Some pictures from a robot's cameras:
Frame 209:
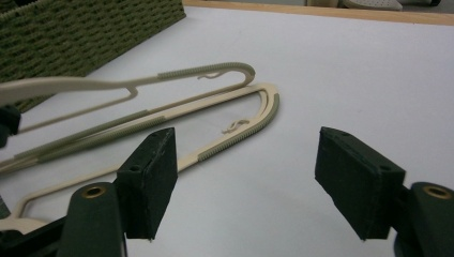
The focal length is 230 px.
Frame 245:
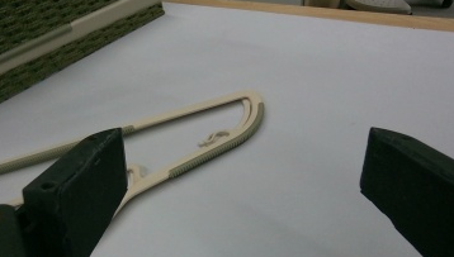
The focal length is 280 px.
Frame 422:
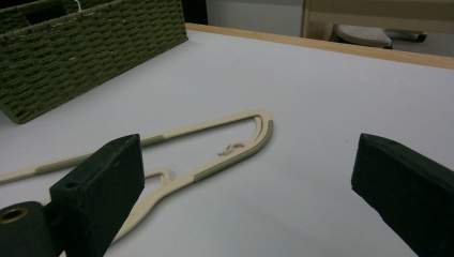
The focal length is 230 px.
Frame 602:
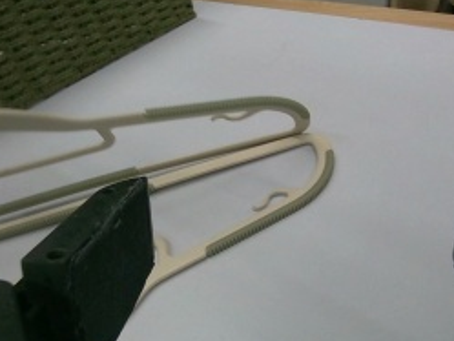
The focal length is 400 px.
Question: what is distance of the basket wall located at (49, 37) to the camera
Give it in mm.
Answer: 433 millimeters

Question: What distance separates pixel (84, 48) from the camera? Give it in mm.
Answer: 463 millimeters

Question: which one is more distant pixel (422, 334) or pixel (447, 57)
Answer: Pixel (447, 57)

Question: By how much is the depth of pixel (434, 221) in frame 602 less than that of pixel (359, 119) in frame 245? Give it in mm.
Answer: 36 millimeters

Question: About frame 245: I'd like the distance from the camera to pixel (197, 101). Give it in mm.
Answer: 312 millimeters

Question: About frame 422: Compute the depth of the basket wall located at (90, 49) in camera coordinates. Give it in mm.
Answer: 394 millimeters

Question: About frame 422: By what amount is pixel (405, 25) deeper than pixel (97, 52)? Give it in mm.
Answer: 756 millimeters

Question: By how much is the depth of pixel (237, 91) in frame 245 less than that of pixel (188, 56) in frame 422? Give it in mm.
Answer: 177 millimeters

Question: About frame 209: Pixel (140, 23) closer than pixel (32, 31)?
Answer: No

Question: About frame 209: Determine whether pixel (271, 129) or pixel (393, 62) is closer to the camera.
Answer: Pixel (271, 129)

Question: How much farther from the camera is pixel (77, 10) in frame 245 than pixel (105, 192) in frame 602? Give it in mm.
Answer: 317 millimeters

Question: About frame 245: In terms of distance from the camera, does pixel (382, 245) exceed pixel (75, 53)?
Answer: No

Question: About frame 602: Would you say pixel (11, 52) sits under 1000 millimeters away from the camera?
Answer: Yes

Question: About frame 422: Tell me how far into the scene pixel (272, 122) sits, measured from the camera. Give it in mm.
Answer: 284 millimeters

